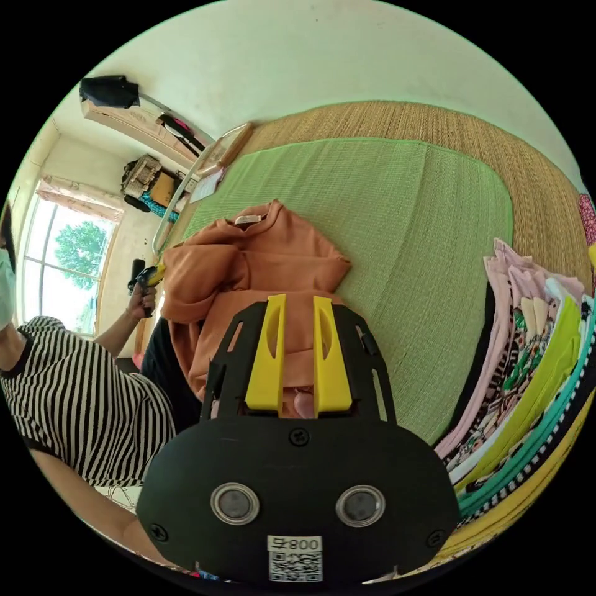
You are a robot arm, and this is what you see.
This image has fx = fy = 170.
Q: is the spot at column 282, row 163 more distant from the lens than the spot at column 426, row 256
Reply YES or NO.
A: YES
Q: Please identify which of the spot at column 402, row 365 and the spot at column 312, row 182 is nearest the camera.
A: spot at column 402, row 365
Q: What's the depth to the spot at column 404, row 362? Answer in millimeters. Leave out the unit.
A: 276
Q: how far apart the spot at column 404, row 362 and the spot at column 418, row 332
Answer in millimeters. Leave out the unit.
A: 60
